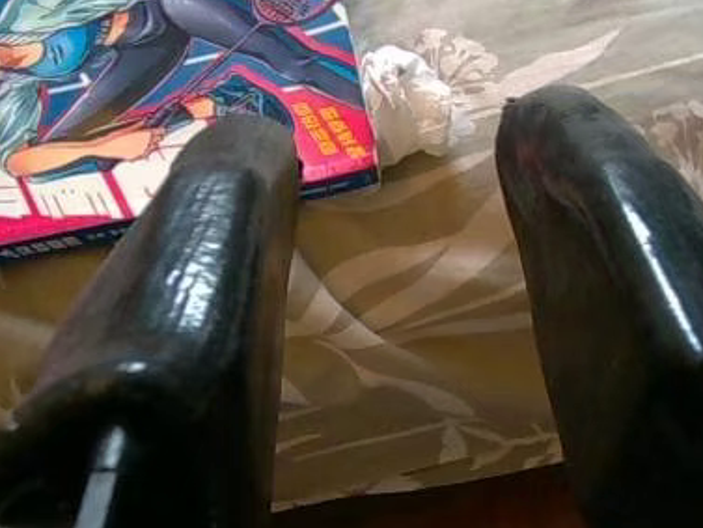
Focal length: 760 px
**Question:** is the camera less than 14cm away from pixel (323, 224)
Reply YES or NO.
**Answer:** NO

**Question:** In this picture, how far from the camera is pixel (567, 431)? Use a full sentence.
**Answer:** In camera coordinates, pixel (567, 431) has a depth of 8.4cm.

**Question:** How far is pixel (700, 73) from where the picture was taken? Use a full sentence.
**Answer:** In this image, the depth of pixel (700, 73) is roughly 31.4cm.

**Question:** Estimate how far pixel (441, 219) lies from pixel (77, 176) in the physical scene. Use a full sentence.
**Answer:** Measured point to point, pixel (77, 176) and pixel (441, 219) are 14.6cm apart.

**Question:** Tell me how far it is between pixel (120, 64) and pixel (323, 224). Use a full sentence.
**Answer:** Measured point to point, pixel (120, 64) and pixel (323, 224) are 11.5cm apart.

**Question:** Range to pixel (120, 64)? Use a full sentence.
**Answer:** From the viewpoint of this photo, pixel (120, 64) is 32.5cm away.

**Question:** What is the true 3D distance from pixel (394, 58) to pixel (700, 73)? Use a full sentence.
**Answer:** The real-world distance between pixel (394, 58) and pixel (700, 73) is approximately 13.6cm.

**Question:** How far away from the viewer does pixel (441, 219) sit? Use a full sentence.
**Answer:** The camera is separated from pixel (441, 219) by 30.6cm.

